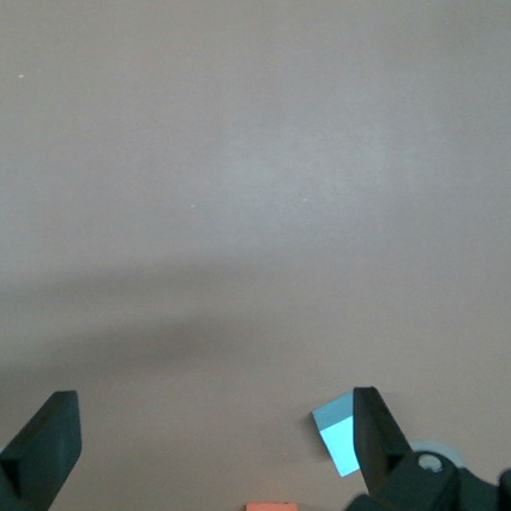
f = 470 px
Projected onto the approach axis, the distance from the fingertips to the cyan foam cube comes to 35.0 centimetres.
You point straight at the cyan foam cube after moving 11.2 centimetres right and 20.6 centimetres down.
